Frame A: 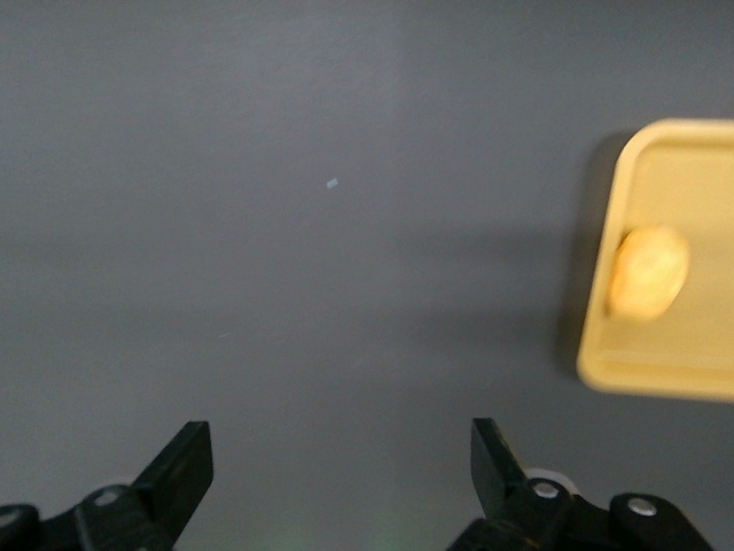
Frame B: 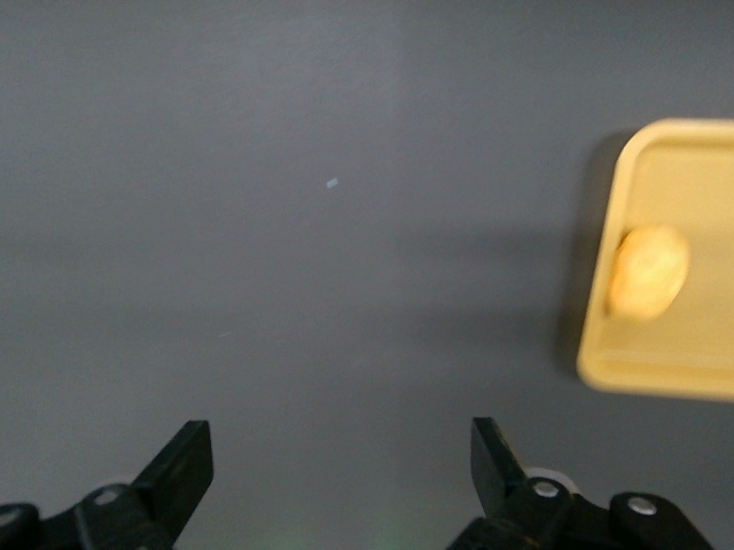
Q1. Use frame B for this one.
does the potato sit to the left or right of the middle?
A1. Right.

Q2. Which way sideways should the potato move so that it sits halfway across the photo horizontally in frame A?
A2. Left.

